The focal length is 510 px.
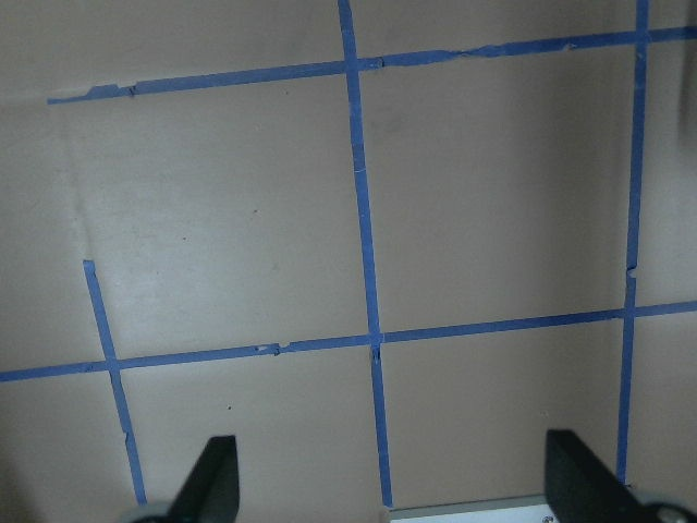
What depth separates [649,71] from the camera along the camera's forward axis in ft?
1.371

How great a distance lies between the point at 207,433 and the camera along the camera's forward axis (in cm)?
49.5

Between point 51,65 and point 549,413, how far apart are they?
1.775ft

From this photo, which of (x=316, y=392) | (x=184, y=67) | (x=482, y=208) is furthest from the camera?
(x=316, y=392)

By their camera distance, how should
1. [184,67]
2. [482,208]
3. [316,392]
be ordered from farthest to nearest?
[316,392] → [482,208] → [184,67]

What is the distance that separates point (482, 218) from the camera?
1.465 ft

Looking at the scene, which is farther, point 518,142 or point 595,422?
point 595,422

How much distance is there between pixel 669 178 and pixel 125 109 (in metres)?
0.466

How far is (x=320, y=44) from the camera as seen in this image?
0.407 m

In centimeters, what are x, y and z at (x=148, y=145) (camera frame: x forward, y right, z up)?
(42.3, -16.9, 9.7)

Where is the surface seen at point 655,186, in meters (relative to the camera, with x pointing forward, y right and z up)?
(0.443, 0.267, 0.066)

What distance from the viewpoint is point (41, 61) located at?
40.4 centimetres

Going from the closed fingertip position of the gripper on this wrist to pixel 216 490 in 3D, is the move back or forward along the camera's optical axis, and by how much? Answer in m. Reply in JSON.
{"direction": "back", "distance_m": 0.037}

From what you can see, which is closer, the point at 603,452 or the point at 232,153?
the point at 232,153

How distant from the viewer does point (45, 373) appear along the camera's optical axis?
0.474 m

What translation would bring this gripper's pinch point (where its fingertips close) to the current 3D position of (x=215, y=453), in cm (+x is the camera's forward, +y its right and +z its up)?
(-2.7, -4.7, 0.7)

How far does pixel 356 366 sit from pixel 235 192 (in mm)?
195

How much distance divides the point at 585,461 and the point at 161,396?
17.22 inches

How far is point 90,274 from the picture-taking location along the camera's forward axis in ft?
1.475

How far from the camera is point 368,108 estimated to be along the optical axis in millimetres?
420

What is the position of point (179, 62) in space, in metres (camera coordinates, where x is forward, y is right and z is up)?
(0.407, -0.138, 0.160)

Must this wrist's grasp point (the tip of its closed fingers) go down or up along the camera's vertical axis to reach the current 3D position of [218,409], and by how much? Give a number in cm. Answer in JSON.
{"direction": "down", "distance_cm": 8.5}

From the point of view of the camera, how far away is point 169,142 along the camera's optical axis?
423 mm

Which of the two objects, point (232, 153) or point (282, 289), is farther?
point (282, 289)

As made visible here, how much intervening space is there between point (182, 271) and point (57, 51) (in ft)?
0.663

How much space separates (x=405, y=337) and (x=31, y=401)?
362 millimetres

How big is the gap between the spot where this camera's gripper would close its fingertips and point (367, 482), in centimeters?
39.1
